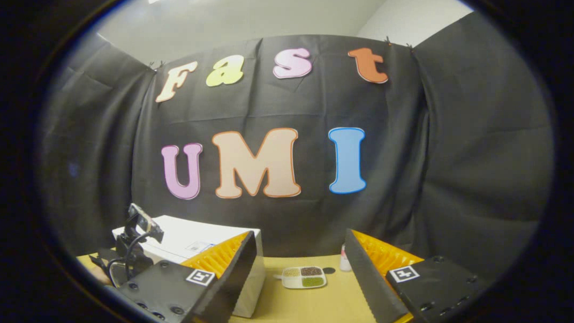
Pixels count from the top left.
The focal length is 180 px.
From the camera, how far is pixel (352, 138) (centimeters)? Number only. 70.2
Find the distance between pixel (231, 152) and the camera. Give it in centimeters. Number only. 74.6
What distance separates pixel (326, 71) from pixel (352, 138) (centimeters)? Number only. 40.8
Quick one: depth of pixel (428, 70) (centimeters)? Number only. 59.4
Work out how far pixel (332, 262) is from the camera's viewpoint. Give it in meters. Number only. 0.636
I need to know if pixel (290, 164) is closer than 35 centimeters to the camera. No.
